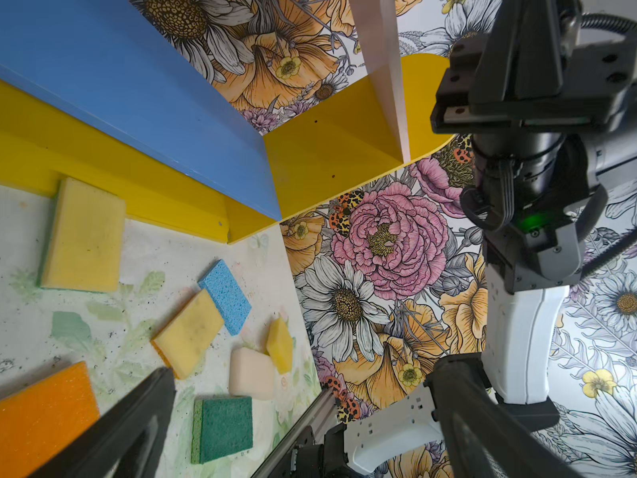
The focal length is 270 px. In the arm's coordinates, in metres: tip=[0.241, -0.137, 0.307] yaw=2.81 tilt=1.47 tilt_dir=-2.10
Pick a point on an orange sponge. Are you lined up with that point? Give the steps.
Orange sponge: at (4, 440)
Where the gripper would land if lowered vertically: left of the image
Gap right in the image ≈ 0.023 m
Gap up in the image ≈ 0.027 m
Image right, in the arm's axes = (cos(yaw), sin(yaw)) = (cos(2.81), sin(2.81)) = (-0.946, 0.326)
Image up, in the arm's axes = (-sin(yaw), cos(yaw)) = (-0.326, -0.946)
Move = gap right × image right + gap up × image up = 0.023 × (-0.946, 0.326) + 0.027 × (-0.326, -0.946) = (-0.031, -0.018) m
New position = tip + move = (0.241, -0.137) + (-0.031, -0.018) = (0.210, -0.155) m
Distance to move = √((-0.031)² + (-0.018)²) = 0.036 m
Lined up (within 0.02 m)? 0.036 ≥ 0.02, so no
